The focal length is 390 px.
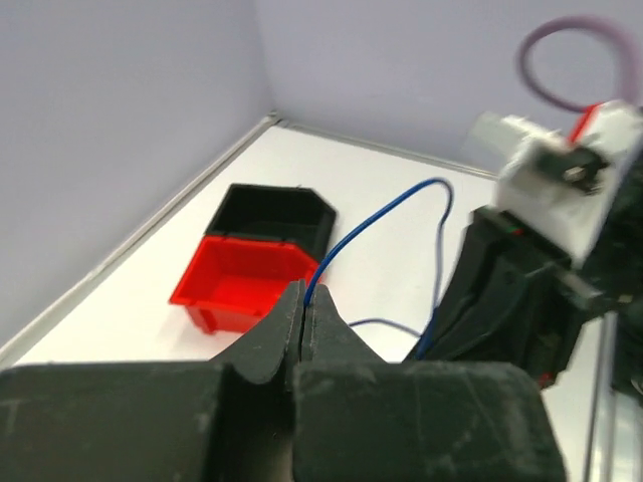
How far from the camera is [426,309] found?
55.4 cm

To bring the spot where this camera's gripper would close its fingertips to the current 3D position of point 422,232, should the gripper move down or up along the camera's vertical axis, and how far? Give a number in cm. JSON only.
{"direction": "up", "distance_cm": 4.0}

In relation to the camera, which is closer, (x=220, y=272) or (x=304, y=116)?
(x=220, y=272)

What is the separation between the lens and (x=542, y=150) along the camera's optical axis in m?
0.167

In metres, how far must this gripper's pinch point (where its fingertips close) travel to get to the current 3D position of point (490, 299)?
0.115

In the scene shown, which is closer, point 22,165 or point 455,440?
point 455,440

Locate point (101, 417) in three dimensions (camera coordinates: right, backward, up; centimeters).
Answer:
(-1.8, -3.1, -1.4)

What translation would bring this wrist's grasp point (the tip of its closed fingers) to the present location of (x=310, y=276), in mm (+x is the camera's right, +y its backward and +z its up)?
(-13, -408, -26)

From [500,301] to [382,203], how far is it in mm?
510

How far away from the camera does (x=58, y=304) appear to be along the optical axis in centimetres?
61.7

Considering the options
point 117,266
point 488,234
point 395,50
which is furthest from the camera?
point 395,50

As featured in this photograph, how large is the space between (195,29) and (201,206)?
0.310 meters

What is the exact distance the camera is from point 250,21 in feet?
2.608

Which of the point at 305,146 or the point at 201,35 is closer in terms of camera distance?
the point at 201,35

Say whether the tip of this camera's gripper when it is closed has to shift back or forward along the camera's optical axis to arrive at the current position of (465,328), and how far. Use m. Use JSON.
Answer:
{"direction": "forward", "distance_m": 0.071}

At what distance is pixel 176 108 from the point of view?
2.320 ft

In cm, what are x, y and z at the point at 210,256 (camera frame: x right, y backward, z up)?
(-16.8, -57.8, -1.5)

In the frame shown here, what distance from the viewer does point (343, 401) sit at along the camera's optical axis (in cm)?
3.2

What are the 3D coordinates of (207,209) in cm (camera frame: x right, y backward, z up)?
(-21.7, -73.0, 6.9)

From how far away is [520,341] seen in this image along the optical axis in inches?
8.57

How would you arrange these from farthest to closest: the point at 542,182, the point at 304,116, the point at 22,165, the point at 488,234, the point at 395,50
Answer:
the point at 304,116, the point at 395,50, the point at 22,165, the point at 488,234, the point at 542,182

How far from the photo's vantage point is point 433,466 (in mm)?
29

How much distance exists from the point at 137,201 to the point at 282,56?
17.19 inches

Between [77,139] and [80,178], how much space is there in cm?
5.9

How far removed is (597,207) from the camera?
0.184 m

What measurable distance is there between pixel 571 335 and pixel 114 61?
0.661 metres

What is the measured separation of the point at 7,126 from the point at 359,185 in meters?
0.529
